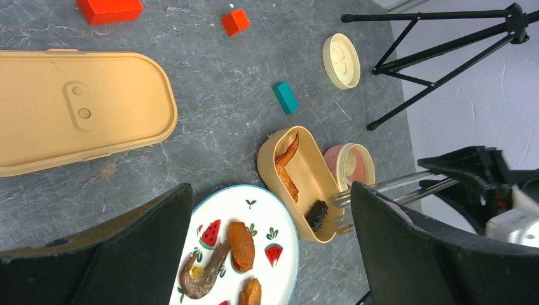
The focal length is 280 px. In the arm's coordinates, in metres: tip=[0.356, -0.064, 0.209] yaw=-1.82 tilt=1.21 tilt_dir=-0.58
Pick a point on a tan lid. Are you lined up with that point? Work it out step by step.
Tan lid: pixel (76, 111)
Where the gripper would land if it went straight down: (149, 199)
Error right in the picture ≈ -0.076 m
Error up in the picture ≈ 0.078 m
Picture right, in the arm's axes = (cos(yaw), sin(yaw)) = (cos(-1.82), sin(-1.82)) = (-0.247, -0.969)
Picture up, in the arm's axes = (-sin(yaw), cos(yaw)) = (0.969, -0.247)
Move = error right · picture right + error up · picture up = -0.076 · (-0.247, -0.969) + 0.078 · (0.969, -0.247) = (0.094, 0.054) m
Target = tip + move = (0.356, -0.064) + (0.094, 0.054) = (0.450, -0.010) m
Distance to move = √(0.094² + 0.054²) = 0.108 m
Lined up (within 0.02 m)? 0.108 ≥ 0.02, so no
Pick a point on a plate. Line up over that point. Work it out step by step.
Plate: pixel (280, 213)
Where the gripper would land if it went straight down: (149, 199)
Error right in the picture ≈ 0.186 m
Error up in the picture ≈ -0.017 m
Picture right, in the arm's axes = (cos(yaw), sin(yaw)) = (cos(-1.82), sin(-1.82)) = (-0.247, -0.969)
Picture up, in the arm's axes = (-sin(yaw), cos(yaw)) = (0.969, -0.247)
Move = error right · picture right + error up · picture up = 0.186 · (-0.247, -0.969) + (-0.017) · (0.969, -0.247) = (-0.062, -0.176) m
Target = tip + move = (0.356, -0.064) + (-0.062, -0.176) = (0.294, -0.240) m
Distance to move = √((-0.062)² + (-0.176)²) = 0.187 m
Lined up to begin with (within 0.02 m)? 0.187 ≥ 0.02, so no
